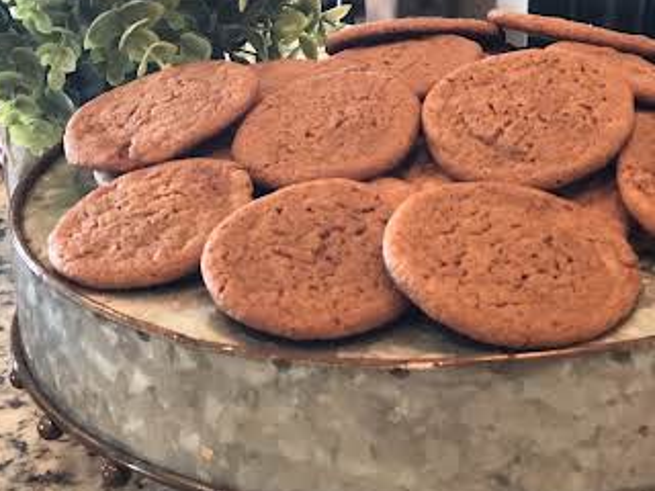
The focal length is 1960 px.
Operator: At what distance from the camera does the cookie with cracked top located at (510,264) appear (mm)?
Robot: ~554mm.
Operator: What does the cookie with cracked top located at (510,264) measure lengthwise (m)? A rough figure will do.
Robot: ~0.07m.
